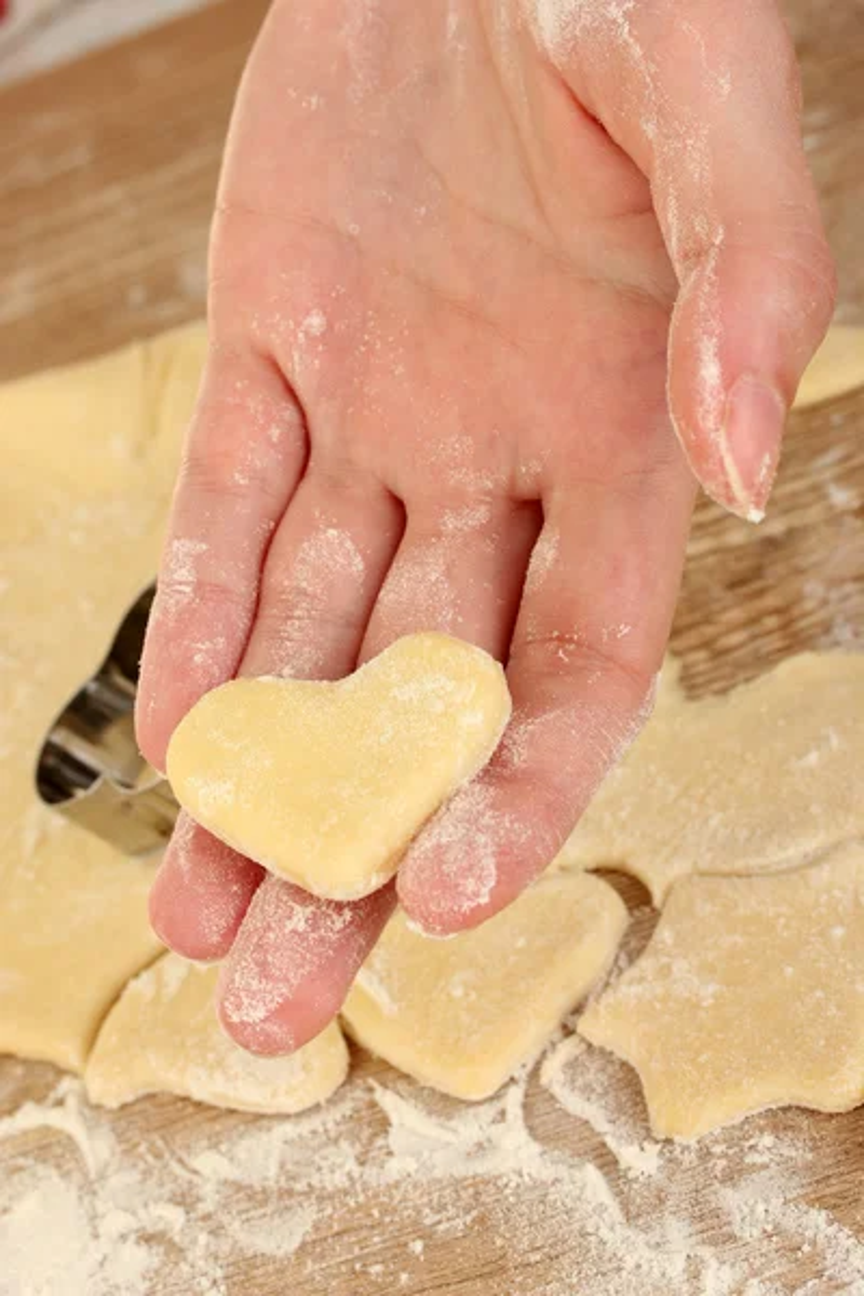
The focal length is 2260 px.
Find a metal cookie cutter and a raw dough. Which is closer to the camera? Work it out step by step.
Metal cookie cutter: pixel (109, 752), depth ≈ 37.6 cm
Raw dough: pixel (342, 761), depth ≈ 29.9 cm
Compare the depths: 29.9 < 37.6
Closer to the camera: raw dough
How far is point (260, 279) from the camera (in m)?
0.363
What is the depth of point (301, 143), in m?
0.370
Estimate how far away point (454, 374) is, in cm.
34.6
